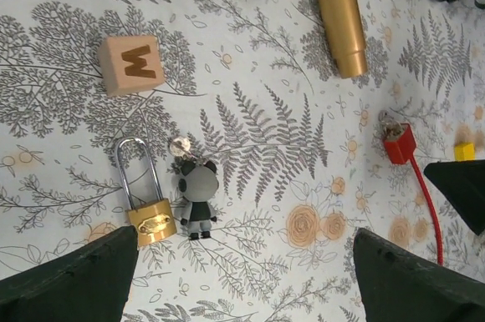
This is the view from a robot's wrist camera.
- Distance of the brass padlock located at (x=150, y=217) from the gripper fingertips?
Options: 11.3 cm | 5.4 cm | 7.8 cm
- 11.3 cm
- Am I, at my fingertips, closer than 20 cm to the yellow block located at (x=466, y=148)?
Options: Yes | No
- No
